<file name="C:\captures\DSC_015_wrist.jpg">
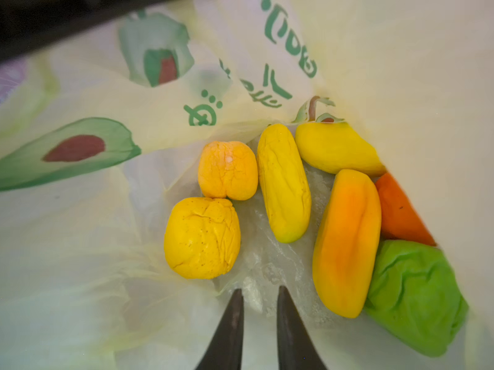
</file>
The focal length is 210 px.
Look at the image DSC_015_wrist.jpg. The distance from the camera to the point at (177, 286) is 217 millimeters.
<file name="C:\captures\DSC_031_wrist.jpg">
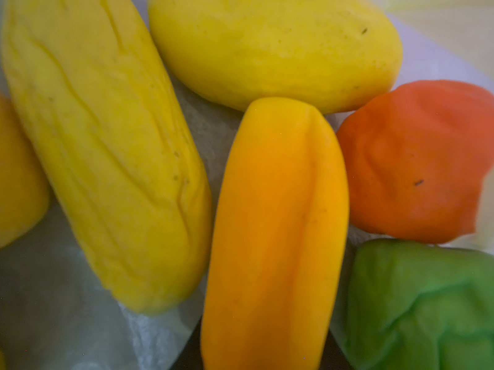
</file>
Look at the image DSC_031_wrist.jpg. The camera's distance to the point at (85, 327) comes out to 90 millimeters.
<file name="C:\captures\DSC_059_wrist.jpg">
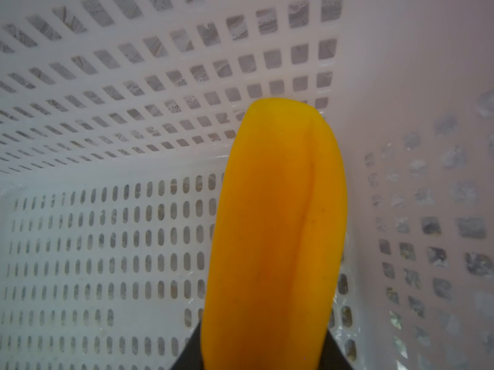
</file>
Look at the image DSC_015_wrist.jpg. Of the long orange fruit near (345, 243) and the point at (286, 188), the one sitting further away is the point at (286, 188).
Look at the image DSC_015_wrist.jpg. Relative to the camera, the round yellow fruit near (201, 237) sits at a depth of 166 millimeters.
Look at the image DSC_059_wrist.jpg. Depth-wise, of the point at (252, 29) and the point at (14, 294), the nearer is the point at (252, 29).
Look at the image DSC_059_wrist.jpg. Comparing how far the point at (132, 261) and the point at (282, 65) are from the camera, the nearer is the point at (282, 65).
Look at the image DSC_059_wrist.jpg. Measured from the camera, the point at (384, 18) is 58 millimeters away.
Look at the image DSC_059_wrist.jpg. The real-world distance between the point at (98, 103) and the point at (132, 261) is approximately 103 millimeters.
